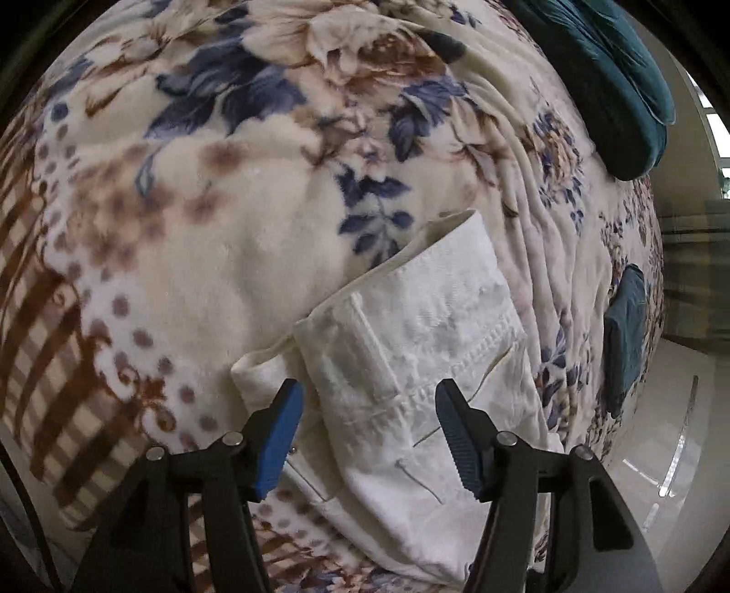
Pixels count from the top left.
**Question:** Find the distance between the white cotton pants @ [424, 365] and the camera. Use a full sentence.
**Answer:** The depth of the white cotton pants @ [424, 365] is 150 mm.

